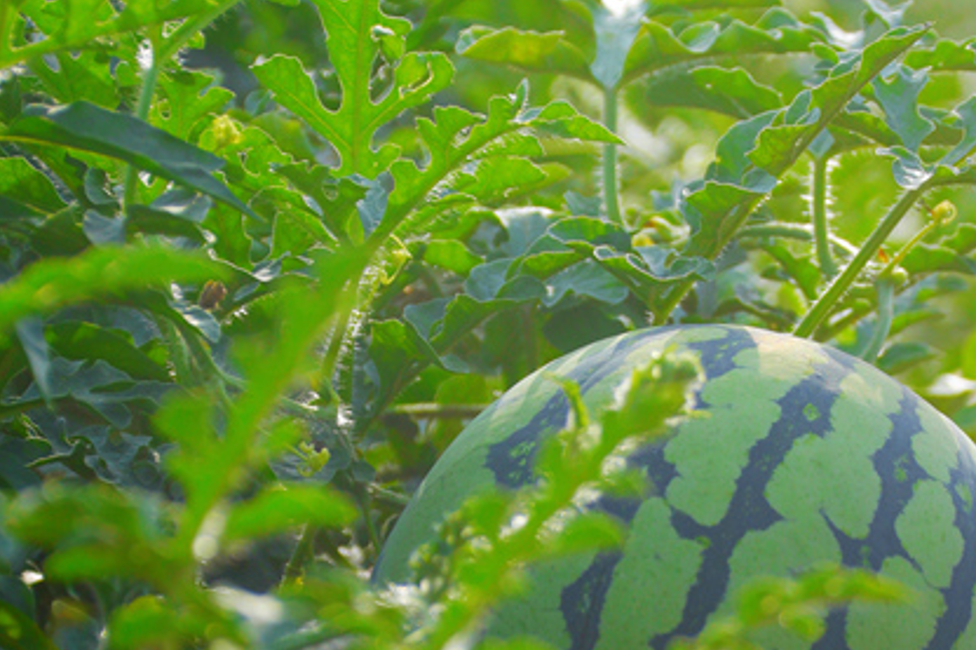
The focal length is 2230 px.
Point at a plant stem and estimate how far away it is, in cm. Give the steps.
Pixel: (859, 261)
Edge pixels: (796, 336), (930, 179)
Span in pixels = √((930 − 796)² + (336 − 179)²) = 206 px
Real span ≈ 7.5 cm
Distance = focal length × real span / span in pixels = 2230 × 7.5 / 206 = 81.2 cm
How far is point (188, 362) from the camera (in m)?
0.75
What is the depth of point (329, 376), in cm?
79.9
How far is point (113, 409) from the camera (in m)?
0.75
